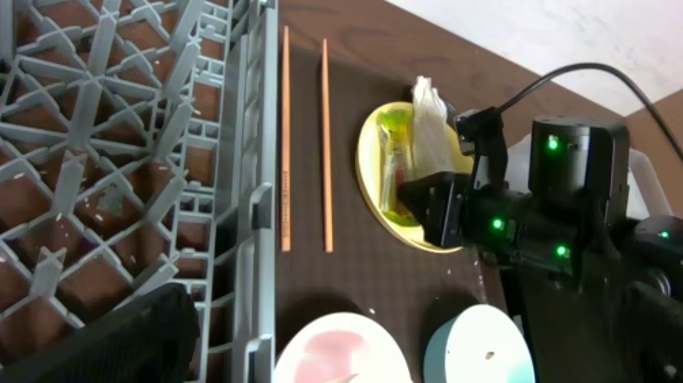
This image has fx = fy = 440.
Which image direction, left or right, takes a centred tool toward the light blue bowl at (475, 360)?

right

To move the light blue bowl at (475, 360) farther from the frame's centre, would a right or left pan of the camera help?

left

